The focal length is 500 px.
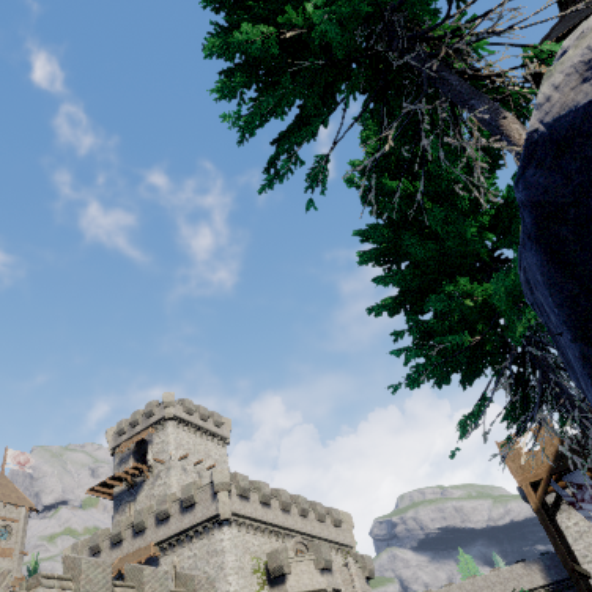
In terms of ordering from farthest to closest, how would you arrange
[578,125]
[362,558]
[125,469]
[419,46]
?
[125,469]
[362,558]
[419,46]
[578,125]

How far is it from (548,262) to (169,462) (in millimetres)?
54822

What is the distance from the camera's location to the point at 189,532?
129ft

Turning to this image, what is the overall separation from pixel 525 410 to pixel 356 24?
25.4 ft

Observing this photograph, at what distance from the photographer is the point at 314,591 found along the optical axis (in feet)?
124

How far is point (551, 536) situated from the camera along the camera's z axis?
24.9m

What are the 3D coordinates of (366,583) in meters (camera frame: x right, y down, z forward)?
(5.85, 24.95, 43.21)

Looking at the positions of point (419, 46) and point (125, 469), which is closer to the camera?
point (419, 46)

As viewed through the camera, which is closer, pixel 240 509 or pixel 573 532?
pixel 240 509

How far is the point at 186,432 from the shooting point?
57.2m

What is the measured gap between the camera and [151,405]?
5746cm

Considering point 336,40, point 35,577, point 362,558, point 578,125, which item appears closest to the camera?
point 578,125

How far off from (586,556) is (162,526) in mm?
41708

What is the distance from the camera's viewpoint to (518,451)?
27640mm

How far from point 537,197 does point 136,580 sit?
2197 cm

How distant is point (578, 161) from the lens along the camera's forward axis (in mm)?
3052

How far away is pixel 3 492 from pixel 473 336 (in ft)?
217

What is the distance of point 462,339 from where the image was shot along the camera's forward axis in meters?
8.97

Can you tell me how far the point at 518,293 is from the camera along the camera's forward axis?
28.9ft

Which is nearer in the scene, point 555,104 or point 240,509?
point 555,104

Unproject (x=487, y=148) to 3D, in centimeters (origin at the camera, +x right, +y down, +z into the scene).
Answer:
(383, -297, 1084)

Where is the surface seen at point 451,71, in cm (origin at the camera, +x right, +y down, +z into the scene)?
(191, -281, 671)

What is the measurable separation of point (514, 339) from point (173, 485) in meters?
49.6
